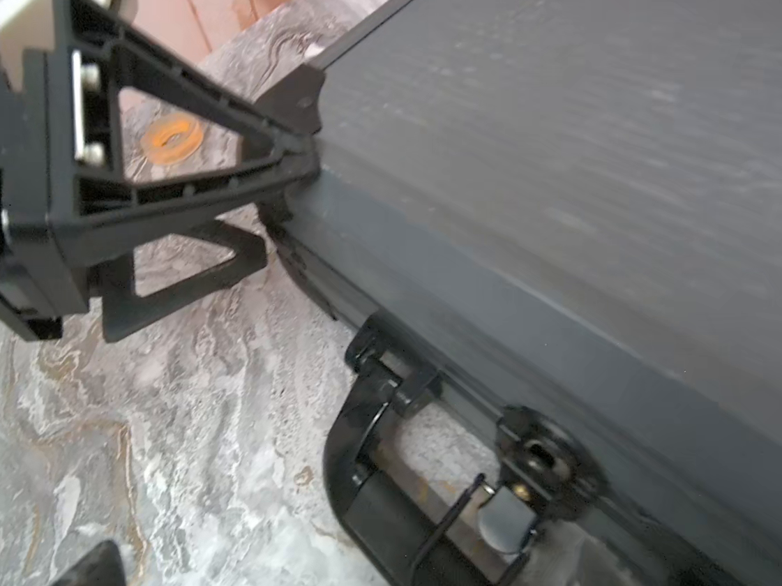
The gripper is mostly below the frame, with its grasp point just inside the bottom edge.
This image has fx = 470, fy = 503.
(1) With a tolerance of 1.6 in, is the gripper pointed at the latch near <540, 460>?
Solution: No
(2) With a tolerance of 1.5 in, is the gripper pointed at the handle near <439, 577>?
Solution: No
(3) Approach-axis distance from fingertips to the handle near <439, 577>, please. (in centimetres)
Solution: 4.0
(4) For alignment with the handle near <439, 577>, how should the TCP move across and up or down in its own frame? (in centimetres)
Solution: 2.7 right, 6.0 down
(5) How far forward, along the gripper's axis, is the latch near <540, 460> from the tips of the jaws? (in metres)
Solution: 0.040
